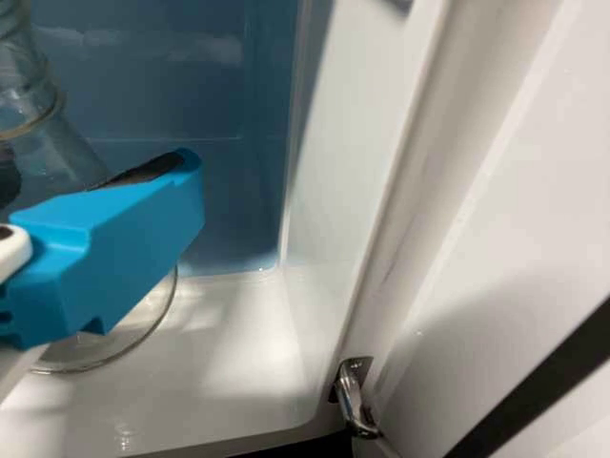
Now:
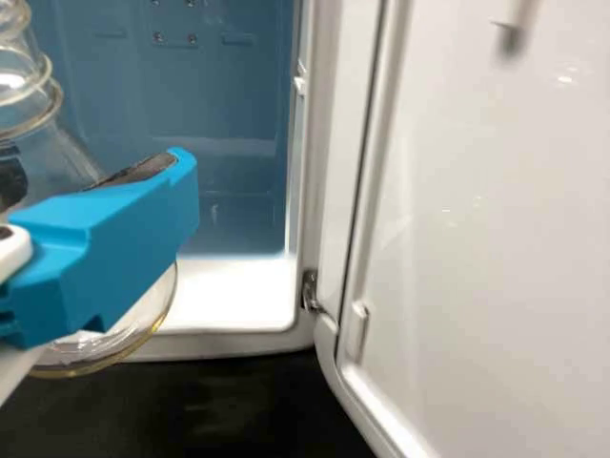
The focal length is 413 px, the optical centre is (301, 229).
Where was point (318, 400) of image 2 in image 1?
out of view
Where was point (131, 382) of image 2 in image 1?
out of view
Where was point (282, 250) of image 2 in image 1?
[275, 253]
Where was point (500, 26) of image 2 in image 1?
out of view
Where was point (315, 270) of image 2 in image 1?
[366, 361]
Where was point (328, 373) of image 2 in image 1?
out of view
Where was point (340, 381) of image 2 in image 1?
out of view
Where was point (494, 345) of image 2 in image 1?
out of view
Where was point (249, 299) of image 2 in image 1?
[231, 363]
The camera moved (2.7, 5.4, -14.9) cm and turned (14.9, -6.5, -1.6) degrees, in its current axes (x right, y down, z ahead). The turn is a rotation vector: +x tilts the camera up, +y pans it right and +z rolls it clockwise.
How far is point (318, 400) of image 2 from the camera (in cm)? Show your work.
Same point in image 1: out of view, so can't triangulate
Depth ≈ 27.9 cm
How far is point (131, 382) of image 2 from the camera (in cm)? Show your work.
Same point in image 1: out of view, so can't triangulate
Depth ≈ 28.4 cm
